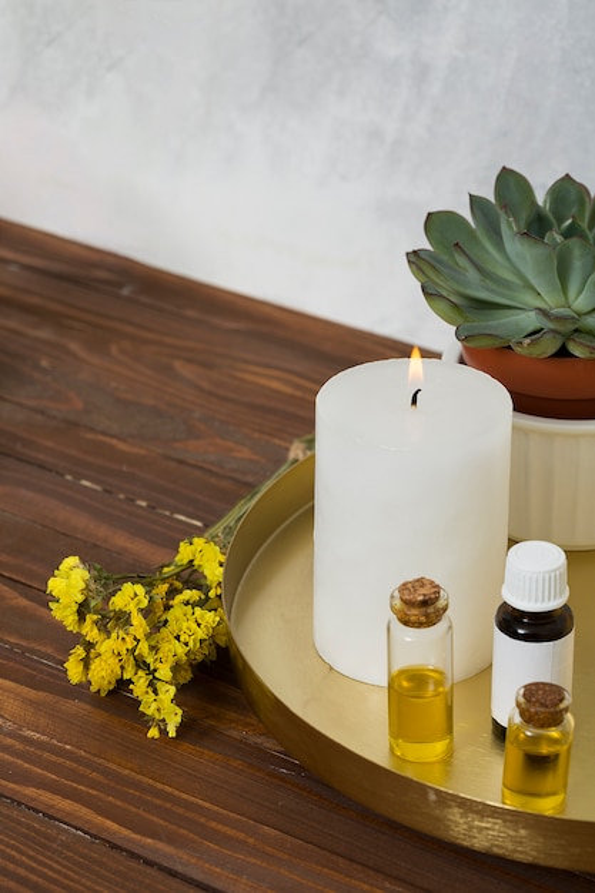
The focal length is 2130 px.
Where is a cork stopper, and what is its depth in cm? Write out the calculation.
Location: (418, 602)
Edges: (391, 604), (447, 601)
Span in the image = sqrt((447 - 391)^2 + (604 - 601)^2) = 56 px
Actual span ≈ 1.7 cm
Depth = focal length * actual span / span in the image = 2130 * 1.7 / 56 = 64.7 cm
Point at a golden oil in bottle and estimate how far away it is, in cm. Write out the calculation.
Location: (420, 672)
Edges: (418, 578), (421, 761)
Span in the image = sqrt((421 - 418)^2 + (761 - 578)^2) = 183 px
Actual span ≈ 5.9 cm
Depth = focal length * actual span / span in the image = 2130 * 5.9 / 183 = 68.7 cm
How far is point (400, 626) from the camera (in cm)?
68.3
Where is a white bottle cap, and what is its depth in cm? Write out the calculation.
Location: (535, 577)
Edges: (534, 609), (537, 539)
Span in the image = sqrt((537 - 534)^2 + (609 - 539)^2) = 70 px
Actual span ≈ 2.2 cm
Depth = focal length * actual span / span in the image = 2130 * 2.2 / 70 = 66.9 cm
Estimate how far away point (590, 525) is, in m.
0.788
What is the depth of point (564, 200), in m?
0.815
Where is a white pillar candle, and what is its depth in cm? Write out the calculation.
Location: (408, 505)
Edges: (385, 682), (425, 360)
Span in the image = sqrt((425 - 385)^2 + (682 - 360)^2) = 324 px
Actual span ≈ 10.6 cm
Depth = focal length * actual span / span in the image = 2130 * 10.6 / 324 = 69.7 cm
